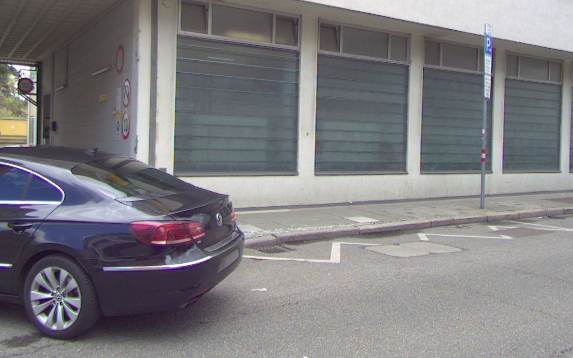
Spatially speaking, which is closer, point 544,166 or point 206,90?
point 206,90

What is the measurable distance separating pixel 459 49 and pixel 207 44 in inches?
305

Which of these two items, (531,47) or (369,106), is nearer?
(369,106)

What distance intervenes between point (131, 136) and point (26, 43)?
9.16m

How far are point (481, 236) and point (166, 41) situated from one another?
21.2 feet

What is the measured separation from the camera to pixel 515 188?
15904 mm

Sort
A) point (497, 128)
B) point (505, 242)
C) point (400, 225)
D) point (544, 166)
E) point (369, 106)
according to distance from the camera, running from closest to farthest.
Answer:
point (505, 242) → point (400, 225) → point (369, 106) → point (497, 128) → point (544, 166)

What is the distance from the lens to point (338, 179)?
12.2 meters

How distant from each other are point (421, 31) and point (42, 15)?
956 centimetres

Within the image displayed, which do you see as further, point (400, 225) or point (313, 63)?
point (313, 63)

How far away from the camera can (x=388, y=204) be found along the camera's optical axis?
1137cm

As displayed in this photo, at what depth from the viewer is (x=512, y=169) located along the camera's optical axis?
1598 cm

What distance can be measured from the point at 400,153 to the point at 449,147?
1.92 m

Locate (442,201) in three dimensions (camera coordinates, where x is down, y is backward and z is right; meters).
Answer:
(0.47, -12.32, 3.55)

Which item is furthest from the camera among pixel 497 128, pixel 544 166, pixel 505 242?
pixel 544 166

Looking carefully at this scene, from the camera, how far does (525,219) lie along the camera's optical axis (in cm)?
1102

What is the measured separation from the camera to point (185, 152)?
10032mm

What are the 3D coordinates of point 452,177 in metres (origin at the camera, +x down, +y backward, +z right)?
(-0.06, -14.46, 4.43)

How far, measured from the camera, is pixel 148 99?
939 cm

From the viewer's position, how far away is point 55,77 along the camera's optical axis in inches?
630

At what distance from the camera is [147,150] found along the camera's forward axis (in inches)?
374

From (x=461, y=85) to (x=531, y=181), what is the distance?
4123 millimetres

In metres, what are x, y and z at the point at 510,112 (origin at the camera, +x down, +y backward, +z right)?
(-1.91, -15.82, 6.56)
